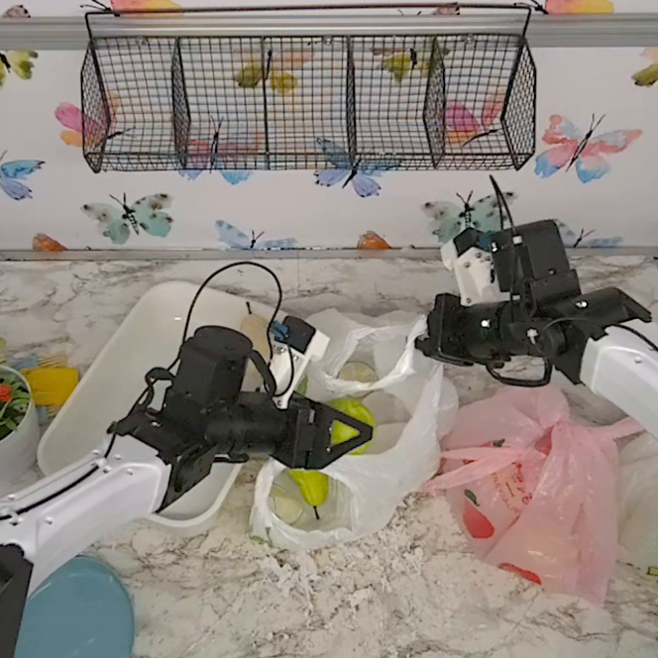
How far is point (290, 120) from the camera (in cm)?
103.1
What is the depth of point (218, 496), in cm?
88.2
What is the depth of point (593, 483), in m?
0.827
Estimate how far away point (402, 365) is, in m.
0.751
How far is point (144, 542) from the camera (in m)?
0.921
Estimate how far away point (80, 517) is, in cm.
53.2
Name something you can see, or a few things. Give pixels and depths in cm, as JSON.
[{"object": "small yellow object", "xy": [50, 385], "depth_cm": 110.2}, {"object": "black wire mesh basket", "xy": [146, 90], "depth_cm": 99.8}, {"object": "blue paddle shaped board", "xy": [96, 616], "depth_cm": 86.2}]
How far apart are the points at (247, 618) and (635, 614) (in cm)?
45.1
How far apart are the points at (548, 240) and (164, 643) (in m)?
0.603
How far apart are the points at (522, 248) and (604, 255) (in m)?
0.639
